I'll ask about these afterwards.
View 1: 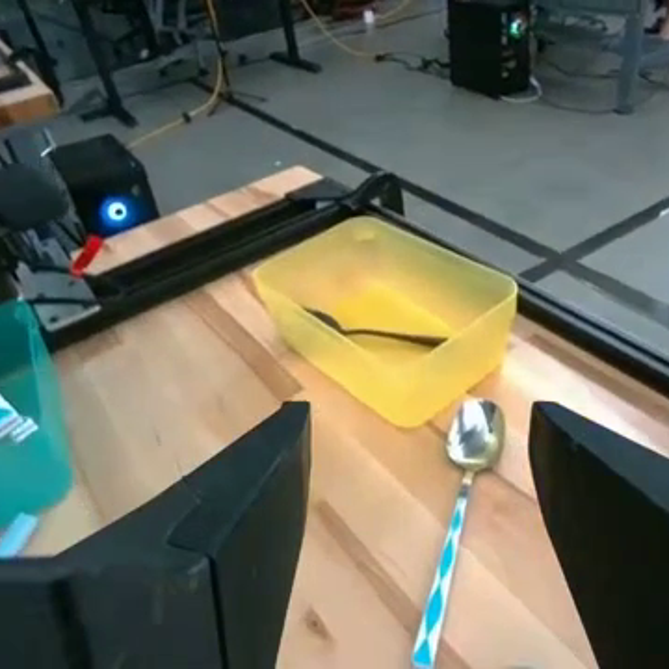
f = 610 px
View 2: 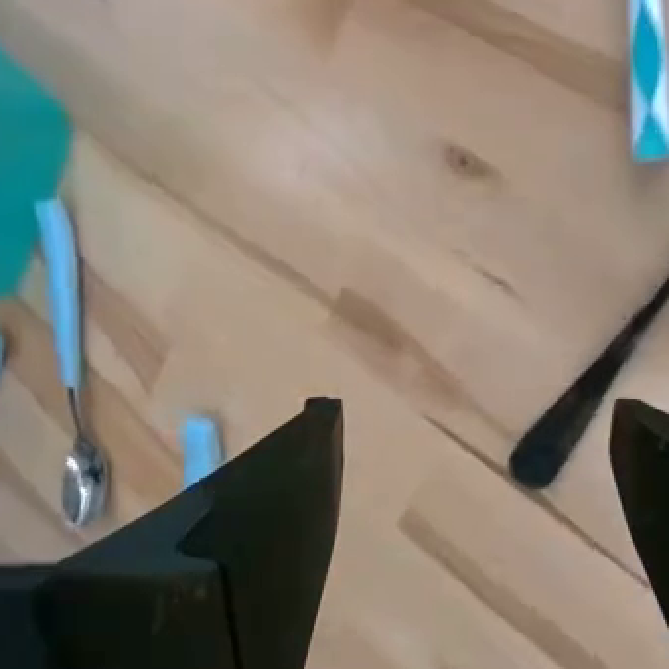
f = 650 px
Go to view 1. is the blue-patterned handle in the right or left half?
right
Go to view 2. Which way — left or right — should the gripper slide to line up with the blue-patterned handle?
left
